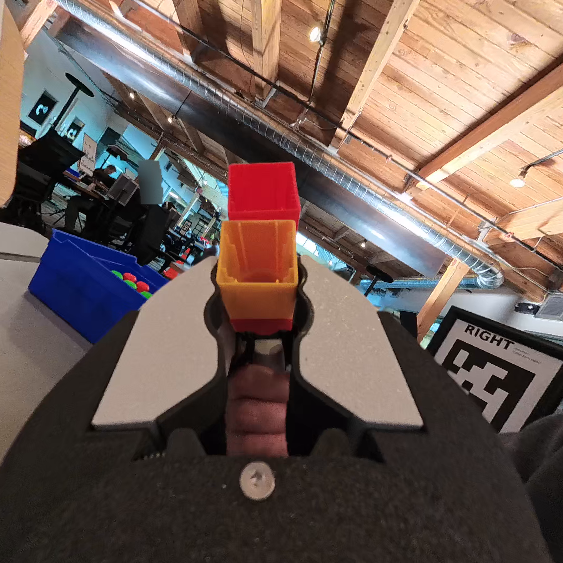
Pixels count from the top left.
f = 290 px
1. Is it pixel (345, 19) or pixel (101, 219) that's farther from the camera?
pixel (101, 219)
2. Next, the distance between pixel (491, 130) and pixel (428, 242). Report lengths in centimetres.
157 centimeters
3. Looking at this photo, what's the depth of pixel (498, 137)? Report lengths in centimetres.
267 centimeters
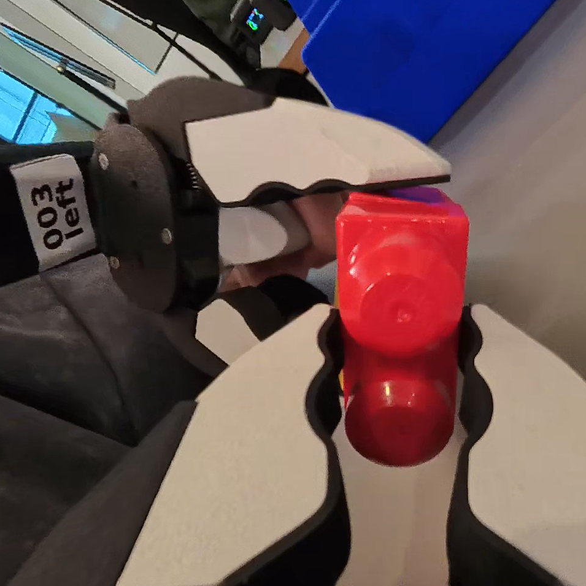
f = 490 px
4. Is it pixel (274, 216) or pixel (245, 431) that's farther from the camera?
pixel (274, 216)
5. Next, the distance between pixel (64, 424) and pixel (329, 161). Report lengths in centimetres.
31 centimeters
6. Looking at this photo, what's the depth of pixel (60, 161)? Report lengths in centimetres.
22 centimeters
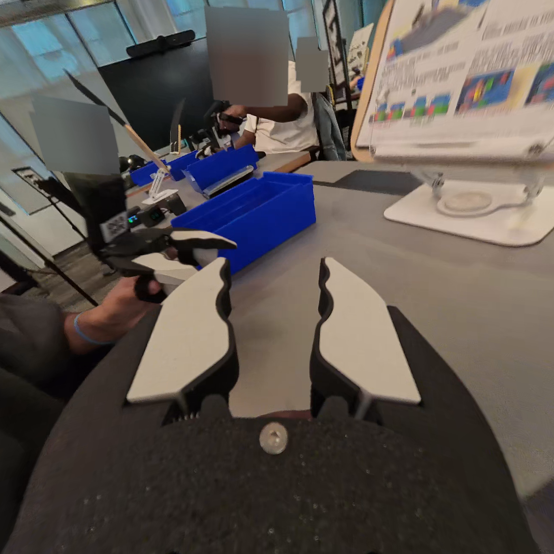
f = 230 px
7. Is it pixel (374, 116) or pixel (506, 231) that's farther from the camera?
pixel (374, 116)
8. Next, the distance between pixel (472, 550) and pixel (506, 231). Report lengths in centimetres.
42 centimeters
9. Looking at this photo, what's the depth of pixel (531, 452)? Report lengths in centimetres.
16 centimeters
